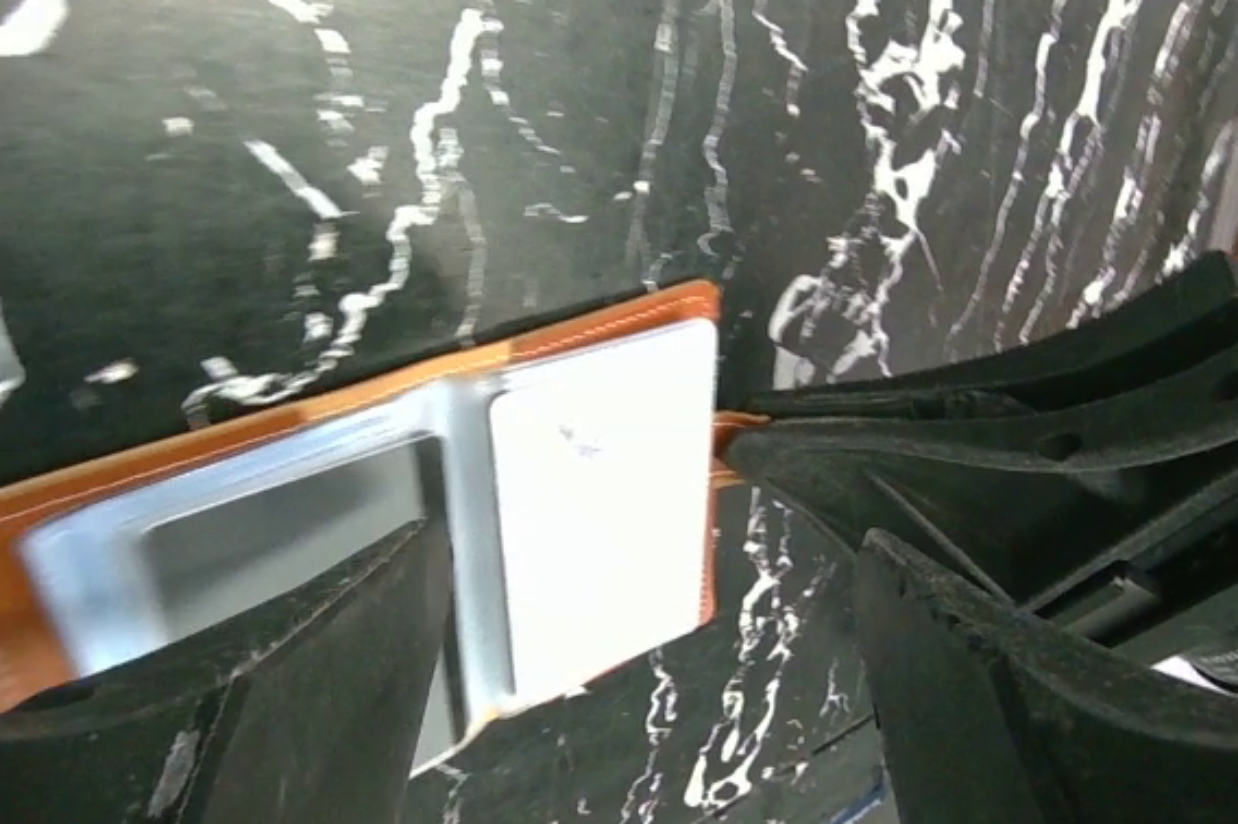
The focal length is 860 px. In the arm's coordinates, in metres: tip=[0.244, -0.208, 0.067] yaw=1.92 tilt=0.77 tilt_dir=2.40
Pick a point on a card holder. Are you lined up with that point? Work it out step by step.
Card holder: at (554, 441)
Where the gripper would land if lowered vertically: (513, 440)
Error right in the picture ≈ 0.009 m
Error up in the picture ≈ -0.004 m
Picture right, in the arm's axes = (cos(yaw), sin(yaw)) = (cos(1.92), sin(1.92)) = (-0.342, 0.940)
Picture up, in the arm's axes = (-sin(yaw), cos(yaw)) = (-0.940, -0.342)
Move = error right × picture right + error up × picture up = 0.009 × (-0.342, 0.940) + (-0.004) × (-0.940, -0.342) = (0.001, 0.010) m
Goal = tip + move = (0.244, -0.208) + (0.001, 0.010) = (0.245, -0.198) m
Distance to move = √(0.001² + 0.010²) = 0.010 m
Lined up (within 0.02 m)? 0.010 < 0.02, so yes
